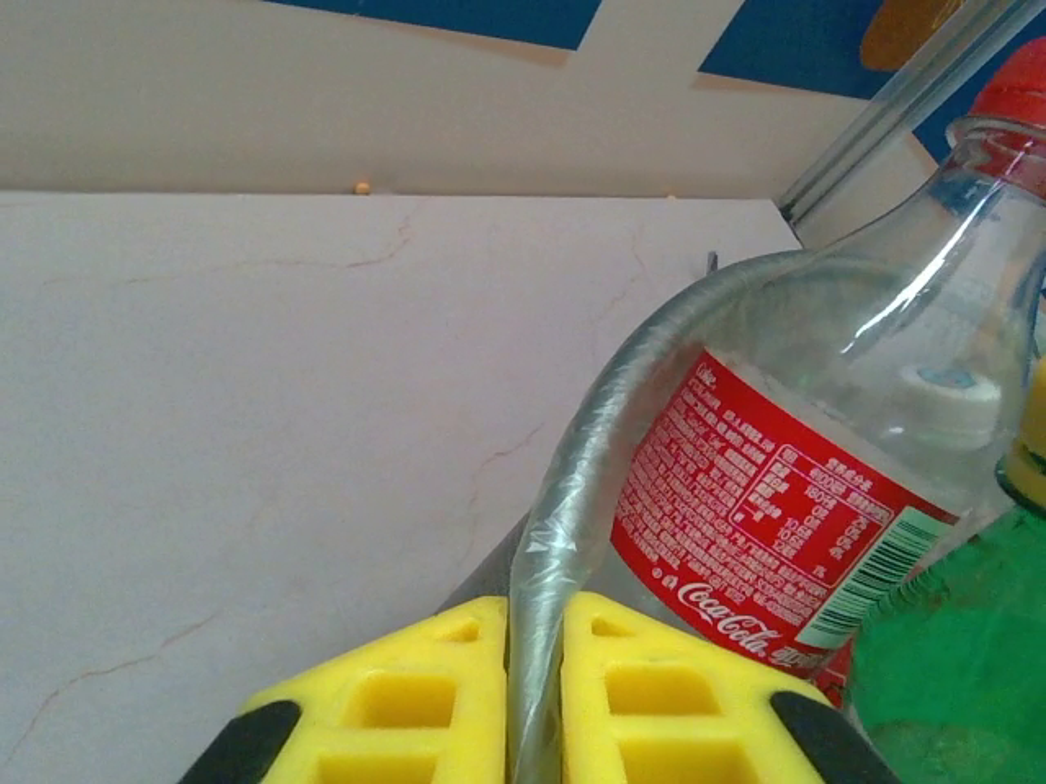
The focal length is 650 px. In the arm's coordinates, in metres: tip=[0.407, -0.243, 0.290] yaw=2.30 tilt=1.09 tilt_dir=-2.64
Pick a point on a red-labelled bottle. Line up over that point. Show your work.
Red-labelled bottle: at (768, 490)
Going straight down, the gripper lands at: (534, 630)
Offset right in the picture ≈ 0.050 m
Offset up in the picture ≈ 0.030 m
Picture right, in the arm's axes = (cos(yaw), sin(yaw)) = (cos(2.30), sin(2.30)) = (-0.666, 0.746)
Picture up, in the arm's axes = (-sin(yaw), cos(yaw)) = (-0.746, -0.666)
Move = offset right × picture right + offset up × picture up = 0.050 × (-0.666, 0.746) + 0.030 × (-0.746, -0.666) = (-0.056, 0.017) m
Target = tip + move = (0.407, -0.243) + (-0.056, 0.017) = (0.351, -0.226) m
Distance to move = √((-0.056)² + 0.017²) = 0.059 m
Already lined up (within 0.02 m)? 0.059 ≥ 0.02, so no
